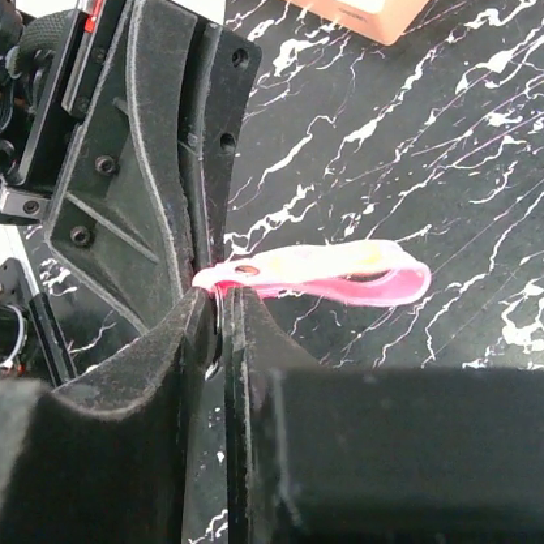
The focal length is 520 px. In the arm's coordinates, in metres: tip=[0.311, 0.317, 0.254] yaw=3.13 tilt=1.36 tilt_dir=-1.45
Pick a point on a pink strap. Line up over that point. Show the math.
Pink strap: at (317, 270)
Where the gripper would land: (220, 295)
Gap right in the image ≈ 0.020 m
Gap up in the image ≈ 0.012 m
Image right, in the arm's axes = (cos(yaw), sin(yaw)) = (cos(3.13), sin(3.13)) = (-1.000, 0.012)
Image up, in the arm's axes = (-sin(yaw), cos(yaw)) = (-0.012, -1.000)
Move = gap right × image right + gap up × image up = 0.020 × (-1.000, 0.012) + 0.012 × (-0.012, -1.000) = (-0.020, -0.012) m
New position = tip + move = (0.311, 0.317) + (-0.020, -0.012) = (0.291, 0.305) m
Length of the move = √((-0.020)² + (-0.012)²) = 0.023 m
Lined up before moving (within 0.02 m)? 0.023 ≥ 0.02, so no
